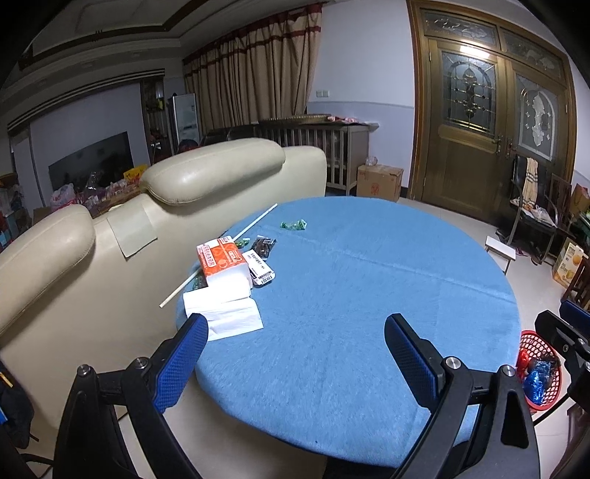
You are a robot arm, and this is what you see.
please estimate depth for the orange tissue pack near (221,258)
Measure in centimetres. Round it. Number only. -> 44
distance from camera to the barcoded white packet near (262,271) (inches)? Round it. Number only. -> 19
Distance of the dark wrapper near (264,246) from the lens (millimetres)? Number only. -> 590
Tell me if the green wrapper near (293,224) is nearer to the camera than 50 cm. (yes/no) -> No
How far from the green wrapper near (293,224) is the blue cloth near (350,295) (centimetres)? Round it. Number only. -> 32
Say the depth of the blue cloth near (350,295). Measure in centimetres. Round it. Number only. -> 44
